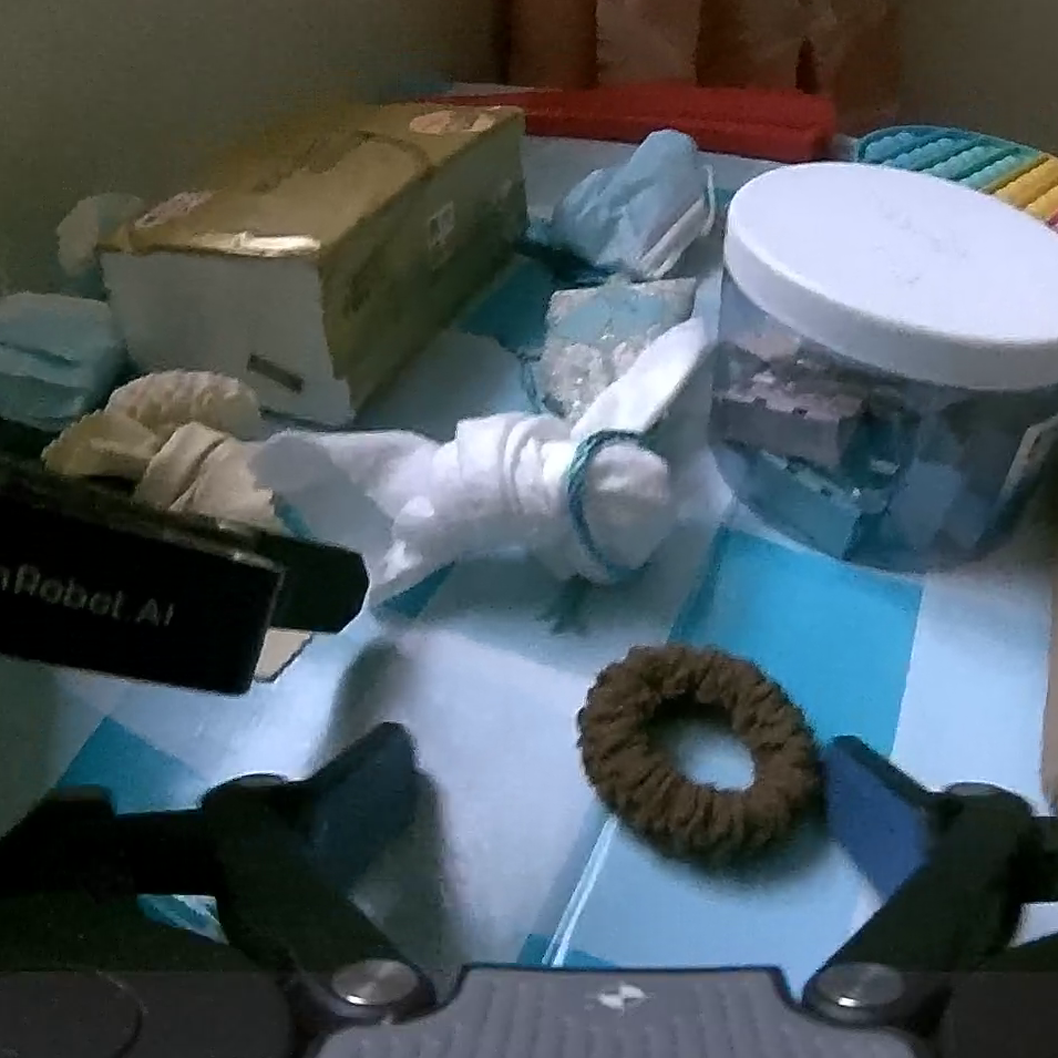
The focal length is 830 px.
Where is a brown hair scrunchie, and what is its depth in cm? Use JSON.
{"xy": [695, 820], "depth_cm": 14.1}
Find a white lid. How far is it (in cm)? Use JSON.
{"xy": [916, 275], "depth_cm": 16.7}
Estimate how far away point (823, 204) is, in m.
0.19
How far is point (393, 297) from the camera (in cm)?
22.9
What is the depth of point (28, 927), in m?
0.06
